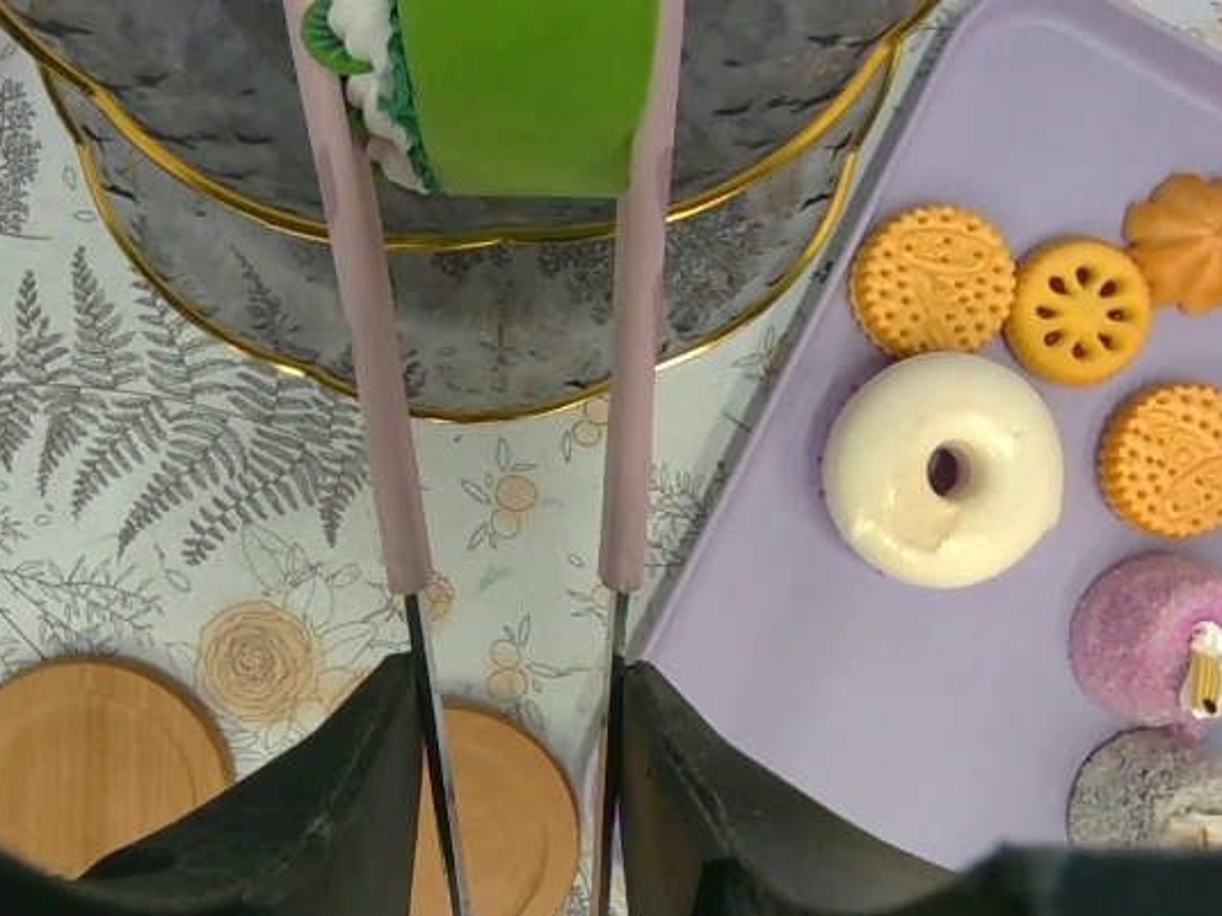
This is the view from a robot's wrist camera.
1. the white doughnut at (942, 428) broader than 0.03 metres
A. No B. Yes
B. Yes
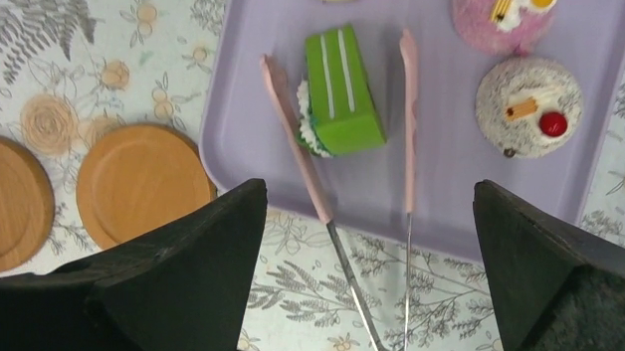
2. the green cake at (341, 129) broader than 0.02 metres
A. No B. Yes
B. Yes
